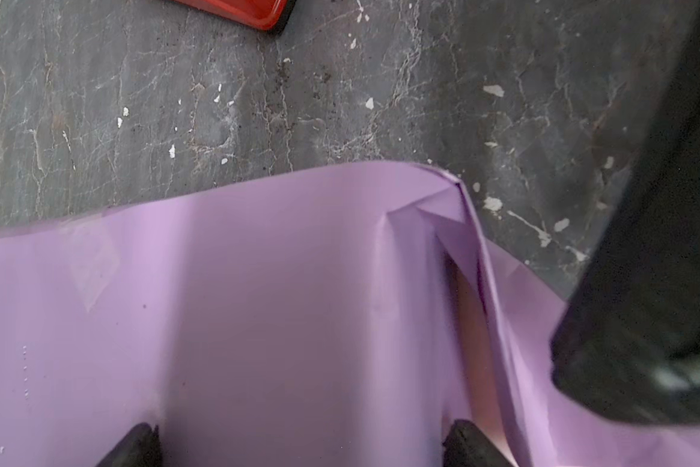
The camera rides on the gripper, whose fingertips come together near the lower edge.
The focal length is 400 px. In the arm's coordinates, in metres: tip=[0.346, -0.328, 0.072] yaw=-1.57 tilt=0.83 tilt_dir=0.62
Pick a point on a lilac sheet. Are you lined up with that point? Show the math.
Lilac sheet: pixel (241, 316)
Going straight down, the gripper lands at: (300, 455)
Error right in the picture ~ -0.003 m
Error up in the picture ~ 0.031 m
Picture right, in the arm's axes = (cos(yaw), sin(yaw)) = (cos(-1.57), sin(-1.57)) = (0.001, -1.000)
Picture up, in the arm's axes = (-sin(yaw), cos(yaw)) = (1.000, 0.001)
Move = error right * picture right + error up * picture up = -0.003 * (0.001, -1.000) + 0.031 * (1.000, 0.001) = (0.031, 0.003) m
New position = tip + move = (0.346, -0.328) + (0.031, 0.003) = (0.377, -0.325) m
Length of the move = sqrt(0.031**2 + 0.003**2) = 0.031 m
Lined up (within 0.02 m)? 0.031 >= 0.02, so no
